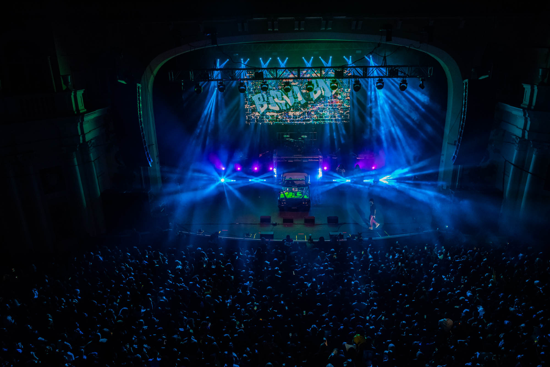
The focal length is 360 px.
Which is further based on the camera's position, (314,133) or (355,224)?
(314,133)

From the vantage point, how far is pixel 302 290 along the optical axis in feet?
26.4

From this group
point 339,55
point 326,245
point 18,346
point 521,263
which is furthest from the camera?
point 339,55

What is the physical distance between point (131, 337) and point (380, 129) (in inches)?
818

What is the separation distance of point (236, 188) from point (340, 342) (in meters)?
15.0

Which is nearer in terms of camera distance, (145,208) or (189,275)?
(189,275)

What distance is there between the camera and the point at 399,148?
22.8 meters

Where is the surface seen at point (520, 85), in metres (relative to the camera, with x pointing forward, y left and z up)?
(13.50, -9.23, 3.68)

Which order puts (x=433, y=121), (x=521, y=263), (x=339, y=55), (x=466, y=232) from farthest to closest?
(x=339, y=55) → (x=433, y=121) → (x=466, y=232) → (x=521, y=263)

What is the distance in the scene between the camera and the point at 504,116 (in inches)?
531

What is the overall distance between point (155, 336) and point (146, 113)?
1089cm

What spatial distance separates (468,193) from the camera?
13.3 metres

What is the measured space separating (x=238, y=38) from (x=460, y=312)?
12449mm

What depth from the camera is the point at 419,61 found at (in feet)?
56.1

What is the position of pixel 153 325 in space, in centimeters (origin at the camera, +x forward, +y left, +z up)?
(721, 243, -284)

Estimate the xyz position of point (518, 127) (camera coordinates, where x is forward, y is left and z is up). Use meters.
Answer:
(12.45, -8.43, 1.94)

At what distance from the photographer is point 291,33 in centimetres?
1453

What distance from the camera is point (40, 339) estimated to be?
6.52 meters

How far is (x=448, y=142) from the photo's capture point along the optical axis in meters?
15.5

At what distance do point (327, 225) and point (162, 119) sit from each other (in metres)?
9.79

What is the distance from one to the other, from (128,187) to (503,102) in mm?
14897

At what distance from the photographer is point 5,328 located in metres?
7.14

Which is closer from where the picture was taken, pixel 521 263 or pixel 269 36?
pixel 521 263
